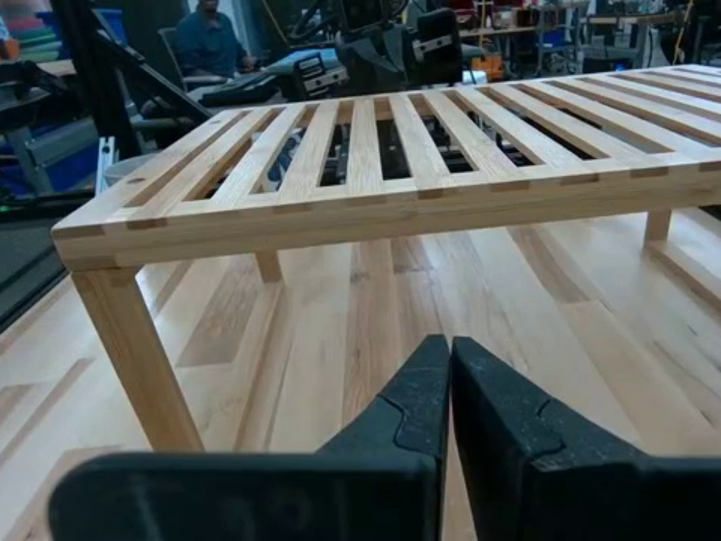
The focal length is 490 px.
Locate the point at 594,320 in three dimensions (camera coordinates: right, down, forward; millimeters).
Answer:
(187, 40, 372)

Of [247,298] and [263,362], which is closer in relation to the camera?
[263,362]

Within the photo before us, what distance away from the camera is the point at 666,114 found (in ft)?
0.81

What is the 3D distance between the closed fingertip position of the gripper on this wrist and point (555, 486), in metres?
0.06

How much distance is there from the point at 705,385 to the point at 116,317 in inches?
13.41

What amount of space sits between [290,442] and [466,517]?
0.12 m

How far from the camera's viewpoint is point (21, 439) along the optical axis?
350 millimetres

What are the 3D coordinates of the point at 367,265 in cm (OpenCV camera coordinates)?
(0.8, -0.5, 50.8)

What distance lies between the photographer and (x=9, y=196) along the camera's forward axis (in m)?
0.86

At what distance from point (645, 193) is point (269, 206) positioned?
0.15 m

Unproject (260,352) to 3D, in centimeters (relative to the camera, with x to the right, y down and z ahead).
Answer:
(-7.9, 6.5, 39.3)

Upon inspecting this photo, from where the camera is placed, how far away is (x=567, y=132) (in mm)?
235

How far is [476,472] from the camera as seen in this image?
0.08m

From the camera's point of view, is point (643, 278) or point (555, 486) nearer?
point (555, 486)

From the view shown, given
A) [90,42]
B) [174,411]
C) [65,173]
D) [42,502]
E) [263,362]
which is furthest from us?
[65,173]

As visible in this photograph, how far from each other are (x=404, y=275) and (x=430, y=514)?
0.44 meters

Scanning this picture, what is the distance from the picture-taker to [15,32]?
2.41m

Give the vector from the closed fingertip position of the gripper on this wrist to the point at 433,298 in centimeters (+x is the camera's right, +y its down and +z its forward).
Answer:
(4.7, 0.6, 32.7)

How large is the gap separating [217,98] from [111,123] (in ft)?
1.58

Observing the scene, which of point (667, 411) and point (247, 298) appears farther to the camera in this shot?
point (247, 298)

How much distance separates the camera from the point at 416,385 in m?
0.08

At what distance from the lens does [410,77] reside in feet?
1.85

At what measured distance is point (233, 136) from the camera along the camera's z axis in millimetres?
313

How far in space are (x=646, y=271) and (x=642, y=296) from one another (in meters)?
0.05

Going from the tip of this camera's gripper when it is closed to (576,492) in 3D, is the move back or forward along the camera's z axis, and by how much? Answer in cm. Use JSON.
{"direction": "back", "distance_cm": 6.4}

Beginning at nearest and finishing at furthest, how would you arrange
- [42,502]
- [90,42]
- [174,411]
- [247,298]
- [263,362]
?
[174,411] → [42,502] → [263,362] → [247,298] → [90,42]

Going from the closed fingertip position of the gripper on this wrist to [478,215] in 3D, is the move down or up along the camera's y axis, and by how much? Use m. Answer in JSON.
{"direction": "up", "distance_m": 0.042}
